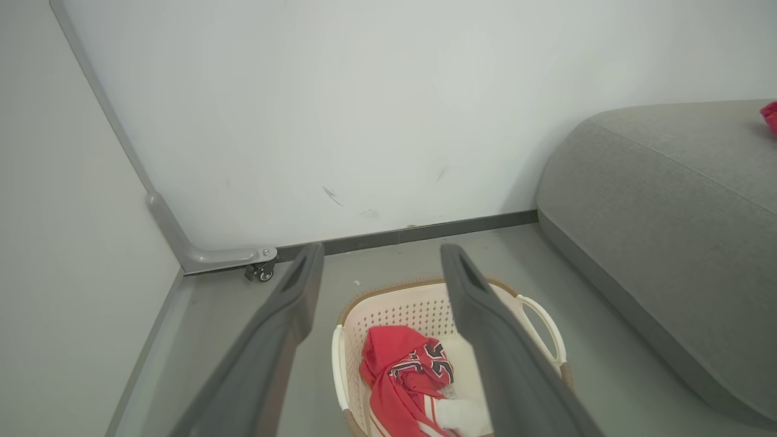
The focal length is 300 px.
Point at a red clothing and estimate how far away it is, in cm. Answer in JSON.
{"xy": [405, 369], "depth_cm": 44.7}
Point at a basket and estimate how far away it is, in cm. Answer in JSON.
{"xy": [411, 304], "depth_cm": 48.8}
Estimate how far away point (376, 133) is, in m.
0.590
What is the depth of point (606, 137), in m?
0.528
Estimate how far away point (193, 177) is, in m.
0.564
